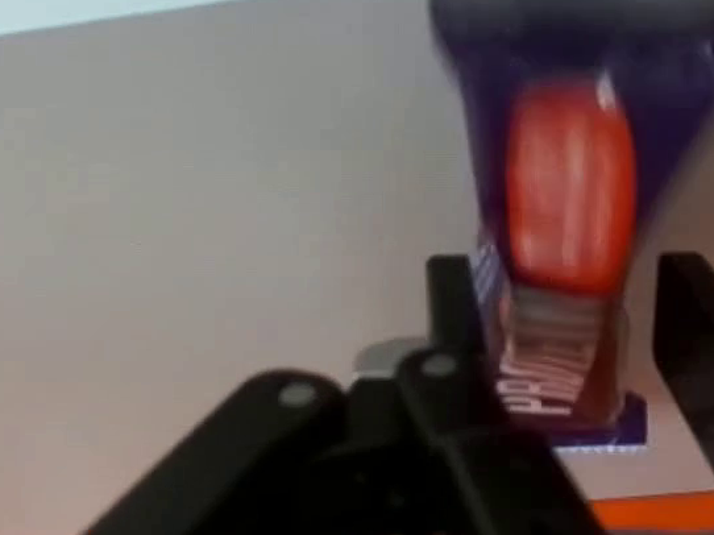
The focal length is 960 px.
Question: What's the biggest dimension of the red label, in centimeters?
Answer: roughly 3.3 cm

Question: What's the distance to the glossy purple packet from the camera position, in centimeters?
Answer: roughly 14.7 cm

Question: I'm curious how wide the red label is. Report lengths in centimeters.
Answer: roughly 2.0 cm

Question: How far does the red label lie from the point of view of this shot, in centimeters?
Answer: roughly 14.8 cm

